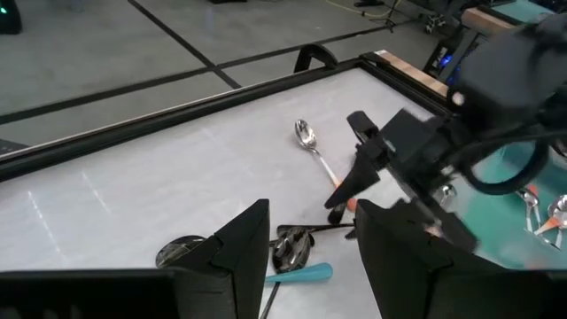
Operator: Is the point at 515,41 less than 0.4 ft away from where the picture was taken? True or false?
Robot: False.
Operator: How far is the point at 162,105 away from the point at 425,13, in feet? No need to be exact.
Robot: Roughly 13 ft.
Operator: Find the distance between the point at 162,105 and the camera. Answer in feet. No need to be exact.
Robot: Roughly 6 ft.
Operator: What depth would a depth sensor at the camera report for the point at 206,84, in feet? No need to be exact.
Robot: Roughly 7 ft.
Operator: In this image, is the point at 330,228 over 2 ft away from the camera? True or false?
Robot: False.
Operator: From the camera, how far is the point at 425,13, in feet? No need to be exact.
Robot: Roughly 13 ft.
